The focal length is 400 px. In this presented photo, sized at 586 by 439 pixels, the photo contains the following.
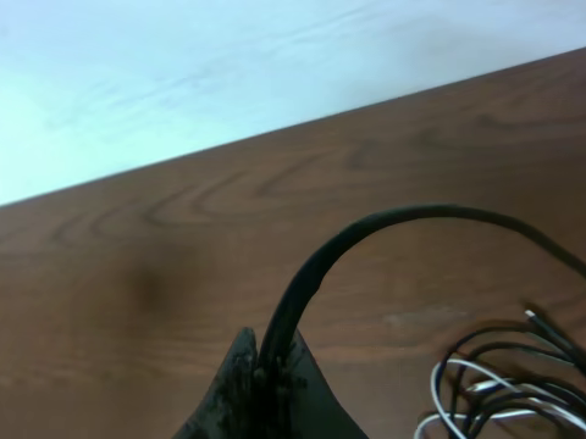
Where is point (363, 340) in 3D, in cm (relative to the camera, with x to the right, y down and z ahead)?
(7.7, 13.5, 44.8)

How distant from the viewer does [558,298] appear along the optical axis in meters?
0.412

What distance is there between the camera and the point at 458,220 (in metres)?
0.475

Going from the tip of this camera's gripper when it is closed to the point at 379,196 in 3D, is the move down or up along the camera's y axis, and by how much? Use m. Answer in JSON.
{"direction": "up", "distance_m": 0.063}

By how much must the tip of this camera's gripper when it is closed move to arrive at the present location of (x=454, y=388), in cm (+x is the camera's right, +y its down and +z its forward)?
(16.7, 13.2, 30.9)

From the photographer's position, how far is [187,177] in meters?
0.633

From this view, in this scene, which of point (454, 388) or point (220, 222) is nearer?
point (454, 388)

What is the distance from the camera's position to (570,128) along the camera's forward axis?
0.481m

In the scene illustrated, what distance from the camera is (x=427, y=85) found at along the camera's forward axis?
21.94 inches

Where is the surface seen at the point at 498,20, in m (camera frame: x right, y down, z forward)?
(0.236, -0.231, 0.476)

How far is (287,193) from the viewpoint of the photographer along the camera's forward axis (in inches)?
22.14

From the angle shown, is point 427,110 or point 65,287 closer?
point 427,110

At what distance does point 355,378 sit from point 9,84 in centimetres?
57.7

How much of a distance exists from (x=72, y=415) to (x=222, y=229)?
0.326 m

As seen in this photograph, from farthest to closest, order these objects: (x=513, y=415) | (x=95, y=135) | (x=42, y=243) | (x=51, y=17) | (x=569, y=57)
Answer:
(x=42, y=243) → (x=95, y=135) → (x=569, y=57) → (x=51, y=17) → (x=513, y=415)

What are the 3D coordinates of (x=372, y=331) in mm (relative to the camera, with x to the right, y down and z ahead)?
(87, 124, 449)

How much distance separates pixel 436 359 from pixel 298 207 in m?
0.247

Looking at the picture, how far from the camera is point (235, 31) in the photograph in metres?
0.458

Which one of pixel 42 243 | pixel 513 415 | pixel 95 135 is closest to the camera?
pixel 513 415

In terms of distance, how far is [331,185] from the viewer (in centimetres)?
54.6

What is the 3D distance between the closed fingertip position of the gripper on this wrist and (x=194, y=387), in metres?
0.438

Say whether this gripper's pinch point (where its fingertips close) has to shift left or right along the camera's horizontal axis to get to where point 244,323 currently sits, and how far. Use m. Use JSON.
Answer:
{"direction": "left", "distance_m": 0.053}

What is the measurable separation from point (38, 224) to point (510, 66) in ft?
2.635

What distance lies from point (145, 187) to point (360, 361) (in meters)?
0.440

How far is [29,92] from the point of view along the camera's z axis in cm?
51.2

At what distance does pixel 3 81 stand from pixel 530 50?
0.683m

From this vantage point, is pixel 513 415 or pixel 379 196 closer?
pixel 513 415
